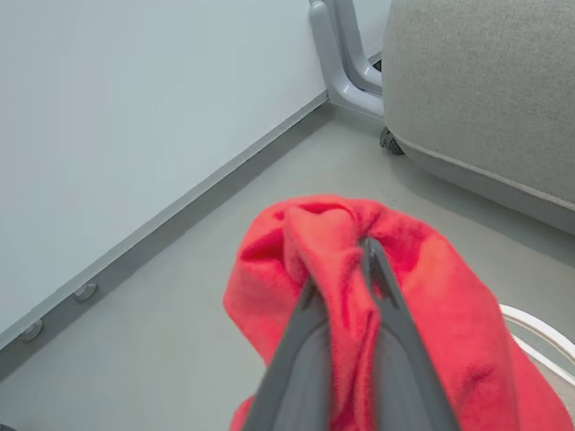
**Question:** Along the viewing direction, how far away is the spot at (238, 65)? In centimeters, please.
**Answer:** Somewhere near 64.6 centimeters.

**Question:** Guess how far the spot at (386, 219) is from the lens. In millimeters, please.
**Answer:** The depth is 104 millimeters.

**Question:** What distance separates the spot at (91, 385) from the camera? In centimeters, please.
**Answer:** That's 57.4 centimeters.

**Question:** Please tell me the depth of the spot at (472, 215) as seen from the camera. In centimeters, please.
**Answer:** Close to 58.7 centimeters.

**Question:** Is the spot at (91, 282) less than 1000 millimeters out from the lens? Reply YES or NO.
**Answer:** YES

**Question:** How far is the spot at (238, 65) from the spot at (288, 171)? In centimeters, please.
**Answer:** They're about 21.3 centimeters apart.

